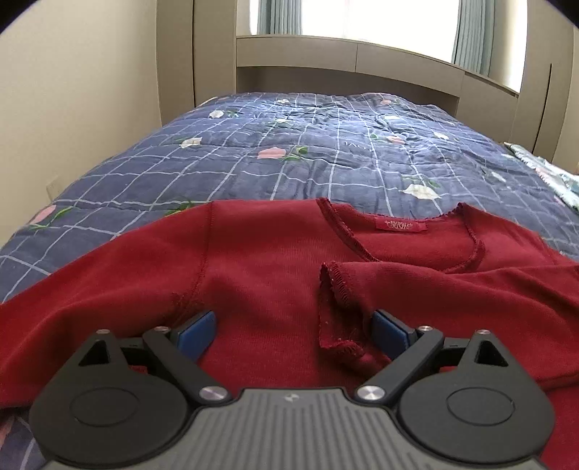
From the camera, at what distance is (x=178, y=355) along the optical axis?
79mm

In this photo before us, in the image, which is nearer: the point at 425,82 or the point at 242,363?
the point at 242,363

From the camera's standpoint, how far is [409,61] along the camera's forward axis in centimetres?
115.9

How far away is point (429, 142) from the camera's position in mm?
505

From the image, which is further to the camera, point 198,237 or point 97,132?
point 97,132

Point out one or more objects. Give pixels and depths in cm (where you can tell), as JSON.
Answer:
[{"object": "wall", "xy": [72, 90]}, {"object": "beige window ledge", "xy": [330, 55]}, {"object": "blue checked quilt", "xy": [325, 145], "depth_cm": 44.2}]

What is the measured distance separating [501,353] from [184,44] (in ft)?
6.135

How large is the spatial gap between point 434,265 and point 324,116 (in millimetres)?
565

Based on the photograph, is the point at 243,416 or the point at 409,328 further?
the point at 409,328

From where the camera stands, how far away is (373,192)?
31.1cm

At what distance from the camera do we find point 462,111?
1.269 metres

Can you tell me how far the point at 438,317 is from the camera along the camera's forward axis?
15.4 centimetres

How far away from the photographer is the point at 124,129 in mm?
1187

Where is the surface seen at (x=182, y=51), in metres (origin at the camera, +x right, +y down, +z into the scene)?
(-0.680, -1.231, 1.219)

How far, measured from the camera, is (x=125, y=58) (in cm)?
97.3

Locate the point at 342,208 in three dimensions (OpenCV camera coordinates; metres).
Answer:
(0.047, -0.040, 0.250)

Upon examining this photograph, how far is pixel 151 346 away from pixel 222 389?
0.036 metres

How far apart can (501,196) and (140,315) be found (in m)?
0.478
